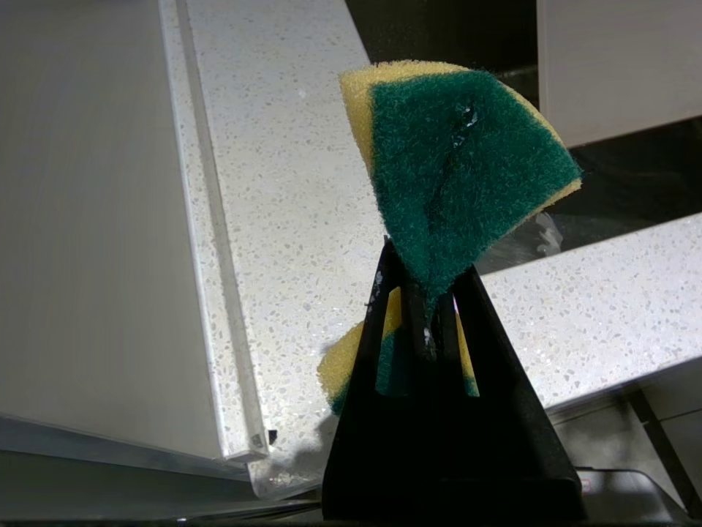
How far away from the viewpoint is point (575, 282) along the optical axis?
31.7cm

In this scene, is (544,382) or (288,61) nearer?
(544,382)

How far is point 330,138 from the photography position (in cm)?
39.7

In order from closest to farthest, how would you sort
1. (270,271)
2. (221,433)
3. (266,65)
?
(221,433)
(270,271)
(266,65)

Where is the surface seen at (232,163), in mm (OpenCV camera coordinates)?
(-95, -80, 392)

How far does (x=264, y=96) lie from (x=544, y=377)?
32.2cm

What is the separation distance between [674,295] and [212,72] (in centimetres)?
41.7

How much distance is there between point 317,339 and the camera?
0.32 m

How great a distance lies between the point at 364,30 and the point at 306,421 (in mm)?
390

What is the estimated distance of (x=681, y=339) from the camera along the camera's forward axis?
0.30 m

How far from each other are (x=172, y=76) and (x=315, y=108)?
11.9 centimetres

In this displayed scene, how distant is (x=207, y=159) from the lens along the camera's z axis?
1.215 ft

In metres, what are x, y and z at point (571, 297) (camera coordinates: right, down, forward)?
(0.149, 0.023, 0.313)

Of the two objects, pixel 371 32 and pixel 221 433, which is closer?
pixel 221 433

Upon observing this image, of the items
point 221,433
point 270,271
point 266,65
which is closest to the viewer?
point 221,433

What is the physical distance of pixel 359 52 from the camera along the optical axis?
447mm

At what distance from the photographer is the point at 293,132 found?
40.3 centimetres

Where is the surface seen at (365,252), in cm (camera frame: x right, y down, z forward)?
(1.1, -0.7, 34.8)

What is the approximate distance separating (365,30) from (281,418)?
39.1 centimetres

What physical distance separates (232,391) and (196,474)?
5.7cm

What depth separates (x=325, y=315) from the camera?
1.073 feet

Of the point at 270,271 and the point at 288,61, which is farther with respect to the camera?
the point at 288,61

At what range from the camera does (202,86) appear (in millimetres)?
430
